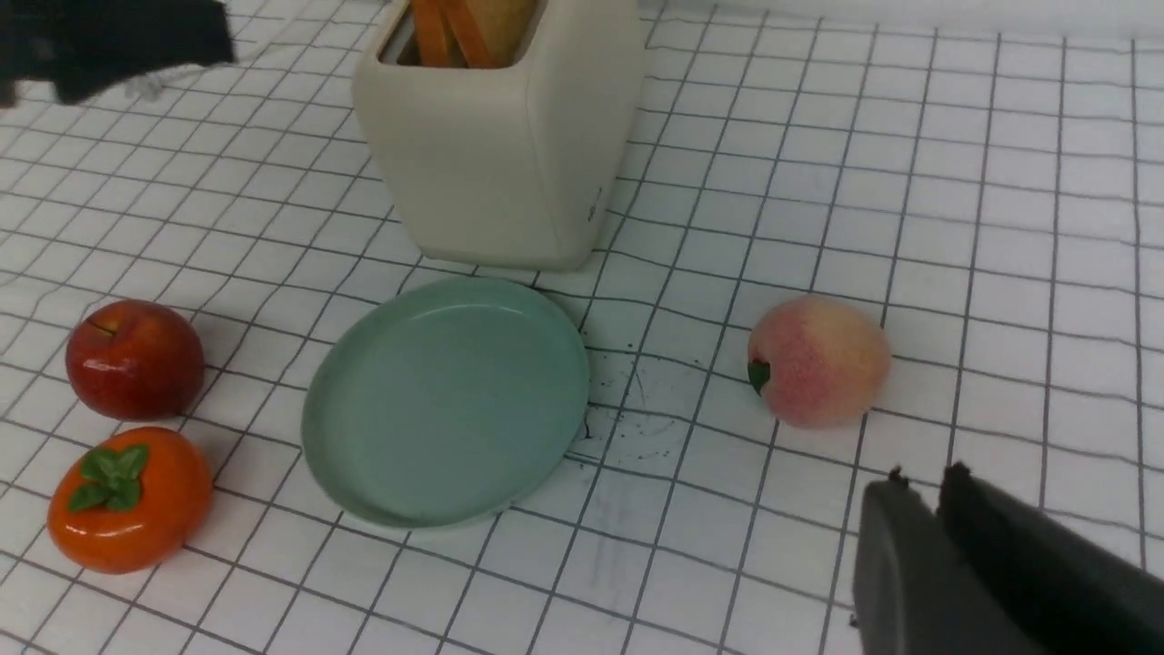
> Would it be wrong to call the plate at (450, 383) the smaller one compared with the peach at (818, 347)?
Yes.
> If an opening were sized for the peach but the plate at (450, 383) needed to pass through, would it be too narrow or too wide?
Too narrow.
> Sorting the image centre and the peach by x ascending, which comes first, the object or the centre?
The centre.
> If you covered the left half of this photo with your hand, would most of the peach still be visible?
Yes.
